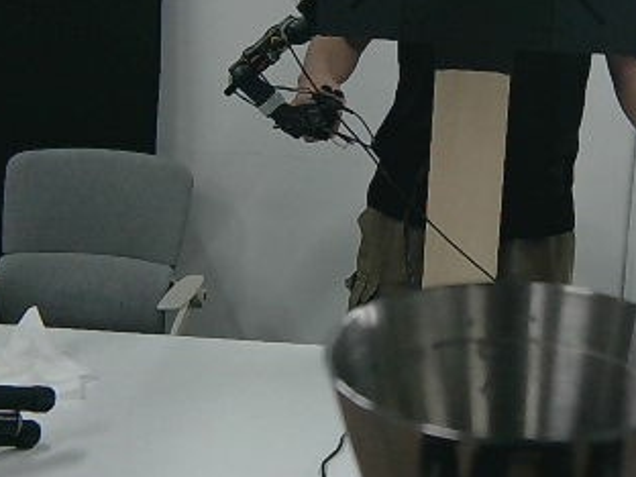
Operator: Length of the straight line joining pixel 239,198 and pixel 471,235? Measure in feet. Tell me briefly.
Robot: ~4.6 feet
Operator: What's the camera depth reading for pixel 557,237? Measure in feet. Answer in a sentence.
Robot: The depth is 5.3 feet.
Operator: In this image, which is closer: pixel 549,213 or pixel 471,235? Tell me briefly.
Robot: Pixel 471,235, it seems.
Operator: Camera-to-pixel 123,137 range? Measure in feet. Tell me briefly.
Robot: 7.9 feet or so.
